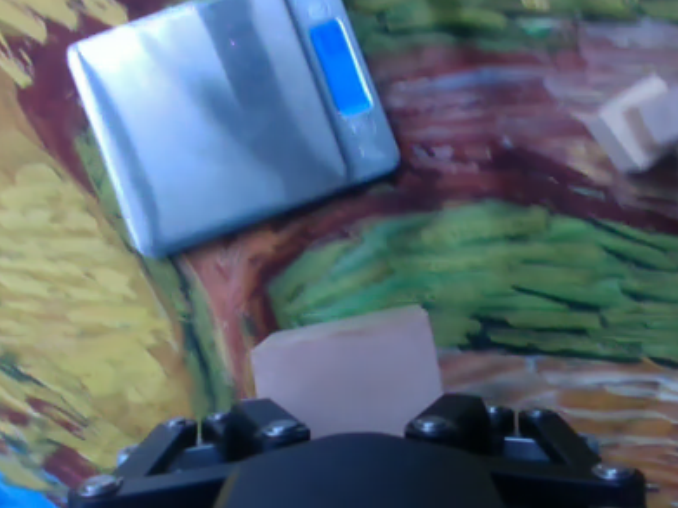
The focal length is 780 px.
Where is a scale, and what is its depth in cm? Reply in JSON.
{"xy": [224, 85], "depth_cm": 35.6}
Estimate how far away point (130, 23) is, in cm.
36.0
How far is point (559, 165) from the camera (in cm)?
36.0
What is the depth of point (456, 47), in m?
0.364
